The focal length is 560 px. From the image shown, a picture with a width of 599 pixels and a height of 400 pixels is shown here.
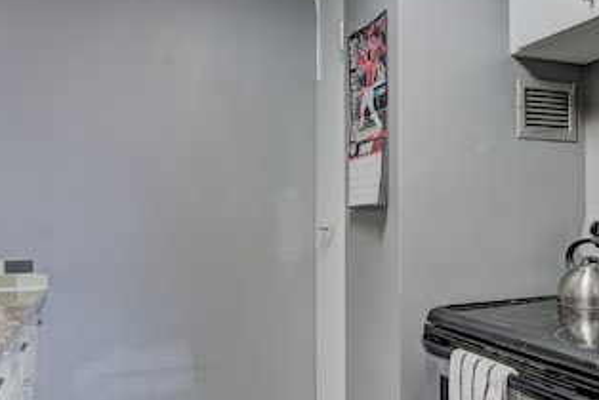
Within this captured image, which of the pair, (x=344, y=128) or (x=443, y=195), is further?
(x=344, y=128)

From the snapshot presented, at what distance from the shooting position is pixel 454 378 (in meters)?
1.44

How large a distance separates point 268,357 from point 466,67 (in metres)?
1.48

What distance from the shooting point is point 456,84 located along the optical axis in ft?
6.05

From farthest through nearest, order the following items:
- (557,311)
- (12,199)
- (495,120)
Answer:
(12,199)
(495,120)
(557,311)

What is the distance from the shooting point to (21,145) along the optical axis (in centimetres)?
227

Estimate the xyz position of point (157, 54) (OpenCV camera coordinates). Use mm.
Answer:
(-589, -610, 2412)

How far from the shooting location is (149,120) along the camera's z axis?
2.40m

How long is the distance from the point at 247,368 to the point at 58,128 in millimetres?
1268

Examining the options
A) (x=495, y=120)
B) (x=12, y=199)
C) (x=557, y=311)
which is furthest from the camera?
(x=12, y=199)

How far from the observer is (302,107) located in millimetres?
2569

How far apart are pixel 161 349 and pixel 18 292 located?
1.94 feet

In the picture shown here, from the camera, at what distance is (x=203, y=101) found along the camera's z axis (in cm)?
246

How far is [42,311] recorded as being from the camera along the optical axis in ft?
7.41

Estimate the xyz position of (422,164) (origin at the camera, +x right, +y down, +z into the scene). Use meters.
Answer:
(0.40, -0.11, 1.80)

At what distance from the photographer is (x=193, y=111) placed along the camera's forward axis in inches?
96.3

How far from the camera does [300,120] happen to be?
2568 millimetres

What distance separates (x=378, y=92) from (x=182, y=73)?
0.94 metres

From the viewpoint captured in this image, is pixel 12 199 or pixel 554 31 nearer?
pixel 554 31

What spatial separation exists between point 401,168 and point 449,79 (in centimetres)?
35

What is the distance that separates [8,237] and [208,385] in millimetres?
1003

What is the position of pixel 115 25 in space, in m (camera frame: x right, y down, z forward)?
(-0.75, -0.71, 2.37)

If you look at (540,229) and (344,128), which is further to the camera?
(344,128)
